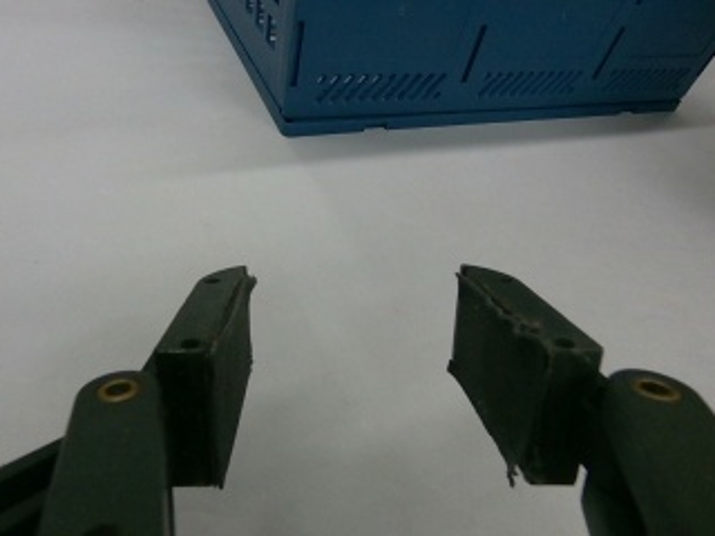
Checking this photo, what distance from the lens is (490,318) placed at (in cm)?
8.7

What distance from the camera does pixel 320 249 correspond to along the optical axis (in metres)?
0.165

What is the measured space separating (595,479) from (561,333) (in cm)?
2.0

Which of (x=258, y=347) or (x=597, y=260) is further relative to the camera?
(x=597, y=260)

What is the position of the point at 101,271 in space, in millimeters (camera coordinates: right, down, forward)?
(-76, 1, 138)

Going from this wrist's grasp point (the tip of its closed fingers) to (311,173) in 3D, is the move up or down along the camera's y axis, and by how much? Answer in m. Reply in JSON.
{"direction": "up", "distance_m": 0.046}

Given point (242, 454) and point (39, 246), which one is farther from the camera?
point (39, 246)

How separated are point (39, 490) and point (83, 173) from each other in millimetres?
135

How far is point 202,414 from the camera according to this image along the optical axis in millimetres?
70

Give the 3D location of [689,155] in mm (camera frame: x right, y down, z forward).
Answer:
(177, -61, 276)

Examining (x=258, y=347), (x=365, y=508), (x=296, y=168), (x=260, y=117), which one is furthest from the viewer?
(x=260, y=117)

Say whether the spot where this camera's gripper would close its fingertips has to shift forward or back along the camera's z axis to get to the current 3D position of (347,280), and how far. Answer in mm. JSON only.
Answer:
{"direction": "forward", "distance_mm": 44}

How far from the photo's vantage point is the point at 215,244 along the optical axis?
6.12 inches

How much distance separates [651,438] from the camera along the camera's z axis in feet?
0.191

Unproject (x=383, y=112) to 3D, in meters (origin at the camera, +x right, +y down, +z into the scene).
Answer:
(0.011, -0.070, 0.221)

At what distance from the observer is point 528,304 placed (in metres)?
0.085

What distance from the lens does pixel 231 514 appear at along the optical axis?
0.337ft

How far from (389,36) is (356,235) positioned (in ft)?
0.278

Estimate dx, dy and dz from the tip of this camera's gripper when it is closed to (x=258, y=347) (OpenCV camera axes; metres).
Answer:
(-0.027, 0.014, 0.019)

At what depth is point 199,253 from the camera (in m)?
0.151

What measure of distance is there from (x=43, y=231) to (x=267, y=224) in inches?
2.79

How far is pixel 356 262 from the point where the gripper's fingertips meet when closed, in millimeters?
51

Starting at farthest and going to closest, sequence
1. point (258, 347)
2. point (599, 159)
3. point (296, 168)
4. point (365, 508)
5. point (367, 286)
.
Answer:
1. point (599, 159)
2. point (296, 168)
3. point (367, 286)
4. point (258, 347)
5. point (365, 508)

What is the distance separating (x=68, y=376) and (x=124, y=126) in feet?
0.376

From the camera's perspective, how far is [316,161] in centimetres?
19.9

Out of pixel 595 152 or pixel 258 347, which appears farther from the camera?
pixel 595 152

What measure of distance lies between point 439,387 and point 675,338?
9.3cm
